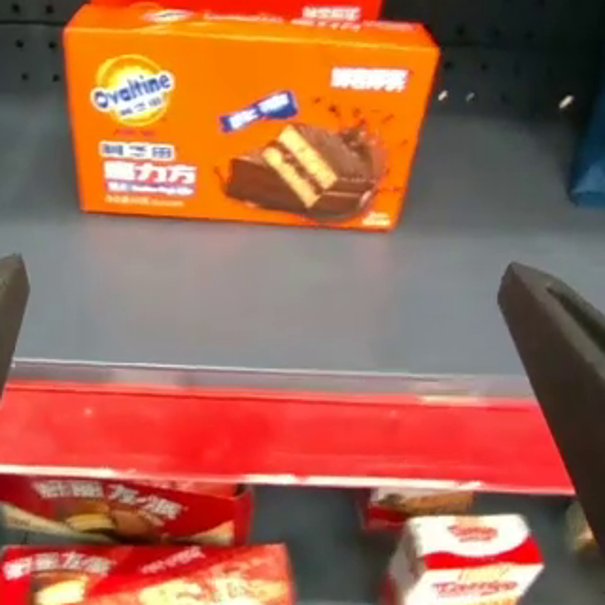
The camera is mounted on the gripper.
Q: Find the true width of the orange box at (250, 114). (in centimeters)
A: 11.0 cm
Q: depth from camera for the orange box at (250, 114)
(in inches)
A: 13.1 in
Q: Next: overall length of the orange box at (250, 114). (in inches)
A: 7.4 in
